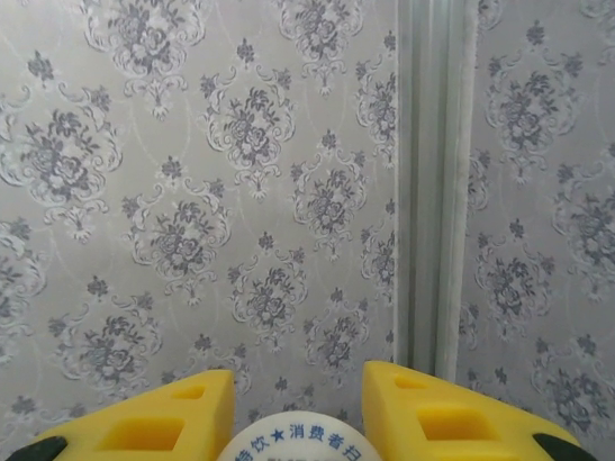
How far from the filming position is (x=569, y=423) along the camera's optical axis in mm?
320

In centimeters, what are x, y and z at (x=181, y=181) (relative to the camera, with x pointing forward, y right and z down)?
(27.6, -8.0, -3.1)

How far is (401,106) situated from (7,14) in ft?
0.851

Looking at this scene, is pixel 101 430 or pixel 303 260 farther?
pixel 303 260

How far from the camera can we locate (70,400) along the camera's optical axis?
0.280m

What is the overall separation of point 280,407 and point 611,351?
244 mm

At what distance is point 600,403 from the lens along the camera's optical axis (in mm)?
294

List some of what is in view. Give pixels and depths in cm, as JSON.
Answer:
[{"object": "wallpaper", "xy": [155, 175], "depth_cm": 26.7}, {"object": "plastic bottle", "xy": [299, 459], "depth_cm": 6.9}]

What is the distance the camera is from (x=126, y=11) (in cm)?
23.4

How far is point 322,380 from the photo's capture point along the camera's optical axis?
15.30 inches

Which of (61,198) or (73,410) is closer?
(61,198)

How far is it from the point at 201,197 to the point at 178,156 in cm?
3.1

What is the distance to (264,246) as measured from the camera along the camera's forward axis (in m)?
0.320

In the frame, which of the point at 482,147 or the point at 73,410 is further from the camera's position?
the point at 482,147

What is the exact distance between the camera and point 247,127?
0.944 ft

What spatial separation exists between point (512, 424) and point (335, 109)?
0.907 ft

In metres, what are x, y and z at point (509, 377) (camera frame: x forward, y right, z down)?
(0.358, 0.162, 0.117)

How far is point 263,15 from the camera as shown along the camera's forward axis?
0.272 meters
